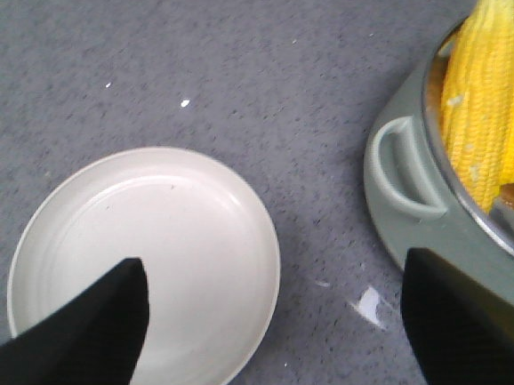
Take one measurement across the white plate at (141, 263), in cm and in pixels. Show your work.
True span ≈ 19.4 cm
Edges: (42, 204), (262, 336)
Span in pixels = √((262 - 42)² + (336 - 204)²) = 257 px
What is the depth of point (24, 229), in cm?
36.0
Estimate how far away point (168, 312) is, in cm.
34.1
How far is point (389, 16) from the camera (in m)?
0.522
